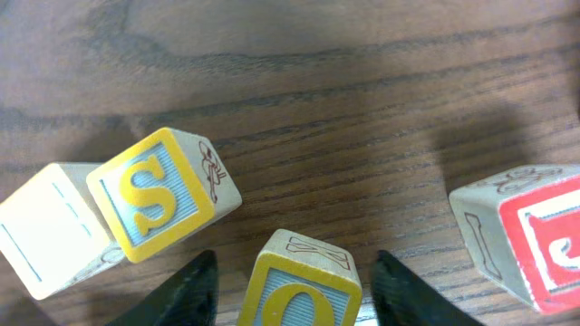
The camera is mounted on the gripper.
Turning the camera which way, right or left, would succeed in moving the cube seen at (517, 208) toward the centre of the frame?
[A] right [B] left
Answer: A
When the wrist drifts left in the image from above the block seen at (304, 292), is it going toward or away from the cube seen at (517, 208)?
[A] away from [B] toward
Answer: A
